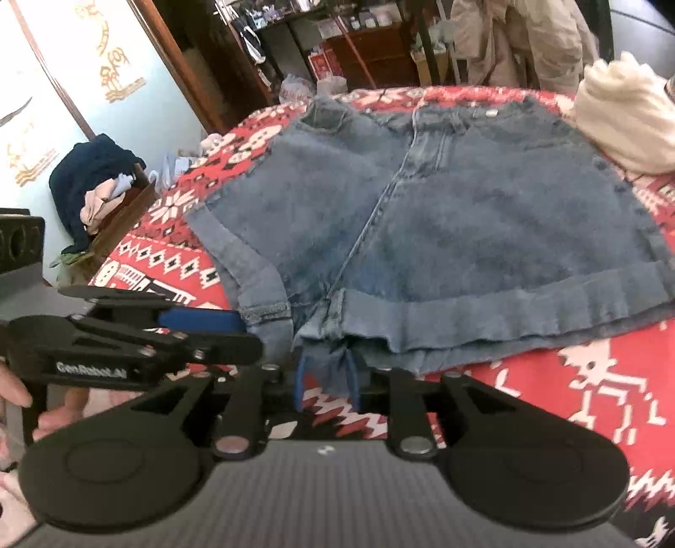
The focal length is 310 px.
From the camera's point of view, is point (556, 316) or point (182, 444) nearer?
point (182, 444)

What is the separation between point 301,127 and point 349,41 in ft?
4.89

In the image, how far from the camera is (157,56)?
1.29 metres

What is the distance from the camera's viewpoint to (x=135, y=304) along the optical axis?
0.18 metres

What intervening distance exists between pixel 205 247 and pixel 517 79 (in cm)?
119.4

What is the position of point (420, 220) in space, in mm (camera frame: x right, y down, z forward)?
(77, -45, 241)

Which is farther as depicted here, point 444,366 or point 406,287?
point 406,287

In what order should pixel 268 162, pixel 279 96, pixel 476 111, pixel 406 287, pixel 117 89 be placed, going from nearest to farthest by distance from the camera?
pixel 406 287, pixel 476 111, pixel 268 162, pixel 117 89, pixel 279 96

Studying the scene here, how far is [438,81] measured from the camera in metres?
1.33

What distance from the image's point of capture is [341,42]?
4.852ft

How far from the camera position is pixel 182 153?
5.298 feet

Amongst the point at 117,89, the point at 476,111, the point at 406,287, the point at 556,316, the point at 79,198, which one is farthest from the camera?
the point at 117,89

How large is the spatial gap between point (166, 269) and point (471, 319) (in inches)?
13.42

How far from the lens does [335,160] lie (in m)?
0.34

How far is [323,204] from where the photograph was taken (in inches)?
11.94

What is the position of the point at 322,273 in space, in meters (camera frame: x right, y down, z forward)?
(-0.001, -0.003, 0.245)

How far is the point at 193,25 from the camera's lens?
181.0 cm

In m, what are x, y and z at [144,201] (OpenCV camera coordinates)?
(-0.798, -0.337, 1.202)

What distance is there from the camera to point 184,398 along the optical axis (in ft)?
0.24

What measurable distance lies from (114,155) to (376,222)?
4.594 ft

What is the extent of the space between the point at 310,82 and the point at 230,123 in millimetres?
889

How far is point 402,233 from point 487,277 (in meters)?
0.08

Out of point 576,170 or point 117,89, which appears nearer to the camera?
point 576,170
